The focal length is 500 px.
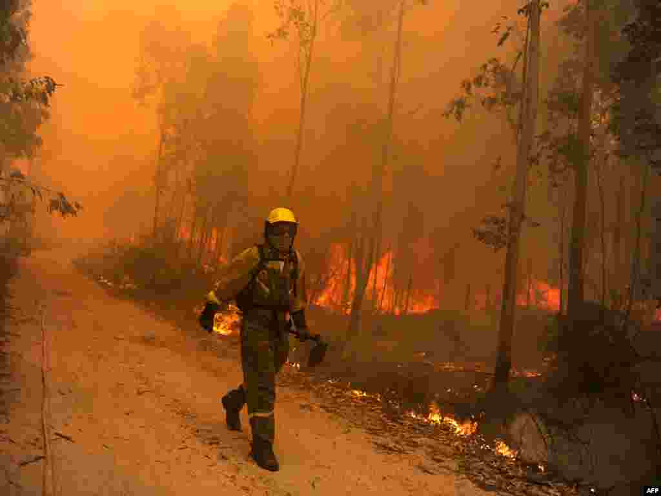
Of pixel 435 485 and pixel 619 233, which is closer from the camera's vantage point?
pixel 435 485

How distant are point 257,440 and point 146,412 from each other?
163 centimetres

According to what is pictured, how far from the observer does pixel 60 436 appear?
13.8ft

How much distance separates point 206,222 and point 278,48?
16.3 metres

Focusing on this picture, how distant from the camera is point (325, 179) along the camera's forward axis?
36188 mm

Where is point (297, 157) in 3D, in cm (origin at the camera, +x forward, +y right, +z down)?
(1692, -110, -307)

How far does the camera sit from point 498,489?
4.86 meters

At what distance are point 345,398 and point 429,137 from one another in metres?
31.7

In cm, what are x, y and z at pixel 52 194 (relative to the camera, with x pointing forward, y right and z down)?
(7856, -4366, -847)

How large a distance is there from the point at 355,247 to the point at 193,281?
14.5 meters

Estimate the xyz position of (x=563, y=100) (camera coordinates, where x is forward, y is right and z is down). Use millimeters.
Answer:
(12836, 5973, -3786)

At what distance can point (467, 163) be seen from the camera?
1686 inches

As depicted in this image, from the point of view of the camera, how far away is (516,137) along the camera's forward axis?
1396 centimetres

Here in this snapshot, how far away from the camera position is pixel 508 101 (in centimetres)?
1268

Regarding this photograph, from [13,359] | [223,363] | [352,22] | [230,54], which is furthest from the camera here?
[230,54]

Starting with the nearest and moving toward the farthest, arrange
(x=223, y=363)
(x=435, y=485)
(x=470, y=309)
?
(x=435, y=485) < (x=223, y=363) < (x=470, y=309)

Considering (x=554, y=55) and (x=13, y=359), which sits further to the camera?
(x=554, y=55)

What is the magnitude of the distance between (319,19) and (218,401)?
15458mm

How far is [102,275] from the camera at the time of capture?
74.4 ft

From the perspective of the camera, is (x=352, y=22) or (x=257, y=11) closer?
(x=352, y=22)

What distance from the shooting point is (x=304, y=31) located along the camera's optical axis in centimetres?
1822

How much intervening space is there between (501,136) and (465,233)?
10.3m

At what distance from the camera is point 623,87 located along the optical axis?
19.2 metres
